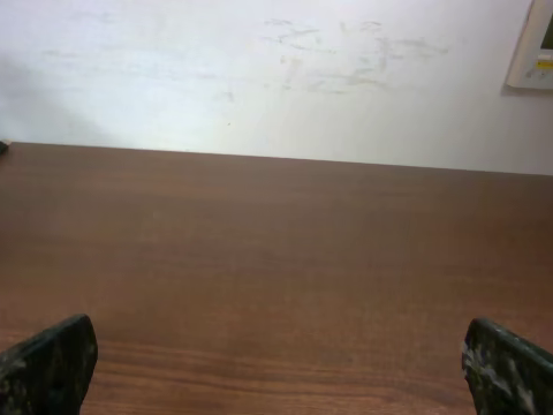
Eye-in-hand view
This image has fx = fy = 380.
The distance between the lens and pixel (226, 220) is 454 millimetres.
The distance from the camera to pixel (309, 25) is 522 millimetres.
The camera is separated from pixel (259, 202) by 495 millimetres.
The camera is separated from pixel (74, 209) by 458 millimetres.
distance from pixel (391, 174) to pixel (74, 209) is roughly 455 millimetres
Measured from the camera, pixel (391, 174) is 594 millimetres away.
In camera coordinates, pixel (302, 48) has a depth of 538 millimetres.
